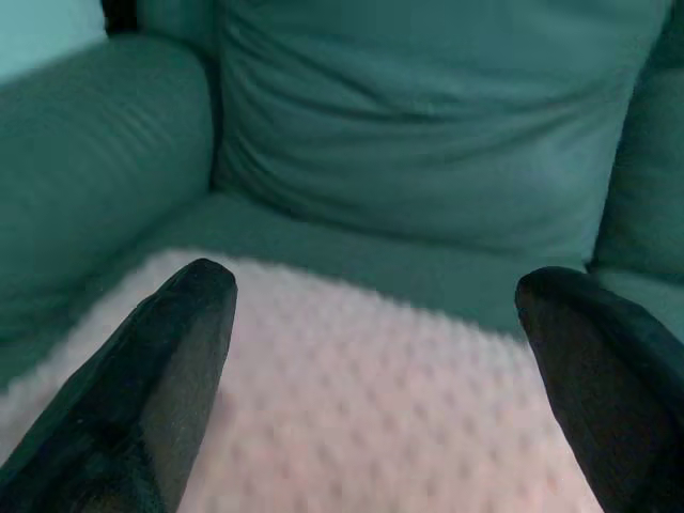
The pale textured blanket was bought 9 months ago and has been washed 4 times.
Operator: What is the depth value of the spot at pixel (550, 292), in cm? Answer in a sentence.
Robot: It's 8.9 cm away.
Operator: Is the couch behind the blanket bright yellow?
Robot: No, the couch is dark green or teal.
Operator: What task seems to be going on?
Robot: Possibly handling a blanket on a couch
Operator: At what distance from the camera does the dotted fabric at (363, 395) appear, in cm? Tell me briefly.
Robot: 24.3 cm.
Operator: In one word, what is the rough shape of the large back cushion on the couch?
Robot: Rectangular
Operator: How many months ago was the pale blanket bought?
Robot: The pale blanket was bought 9 months ago.
